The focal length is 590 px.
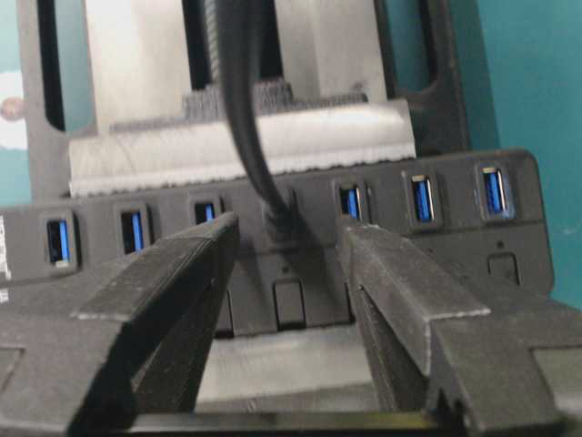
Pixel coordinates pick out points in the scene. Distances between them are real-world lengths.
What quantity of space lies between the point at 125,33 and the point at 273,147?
0.074 metres

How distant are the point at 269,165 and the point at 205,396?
7.0cm

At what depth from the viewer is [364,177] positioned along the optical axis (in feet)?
0.576

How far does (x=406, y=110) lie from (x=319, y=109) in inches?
1.03

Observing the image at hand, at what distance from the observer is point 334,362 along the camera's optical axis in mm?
172

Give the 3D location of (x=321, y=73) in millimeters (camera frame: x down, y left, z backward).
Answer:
(-53, -12, -205)

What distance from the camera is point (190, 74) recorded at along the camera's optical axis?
0.673 feet

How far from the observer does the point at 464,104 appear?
226 millimetres

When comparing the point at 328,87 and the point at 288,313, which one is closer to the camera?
the point at 288,313

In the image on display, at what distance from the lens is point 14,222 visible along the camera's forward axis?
172 mm

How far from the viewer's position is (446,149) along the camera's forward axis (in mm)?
222

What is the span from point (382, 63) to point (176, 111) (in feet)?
0.240

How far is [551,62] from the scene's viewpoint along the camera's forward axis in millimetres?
236

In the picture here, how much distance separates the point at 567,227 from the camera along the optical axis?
231 mm

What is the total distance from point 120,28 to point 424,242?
0.127m

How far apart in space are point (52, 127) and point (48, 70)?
2.5cm

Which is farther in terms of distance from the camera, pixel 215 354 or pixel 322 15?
pixel 322 15

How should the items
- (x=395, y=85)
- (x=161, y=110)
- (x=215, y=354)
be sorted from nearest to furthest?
(x=215, y=354) < (x=161, y=110) < (x=395, y=85)

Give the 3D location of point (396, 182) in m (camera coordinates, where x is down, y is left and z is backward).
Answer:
(-0.013, -0.032, -0.175)

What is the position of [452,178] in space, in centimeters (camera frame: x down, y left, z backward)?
(-1.4, -4.9, -17.6)

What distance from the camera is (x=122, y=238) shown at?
0.171 meters

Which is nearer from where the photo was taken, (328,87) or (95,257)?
(95,257)

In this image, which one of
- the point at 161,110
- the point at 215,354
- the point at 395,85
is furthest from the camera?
the point at 395,85
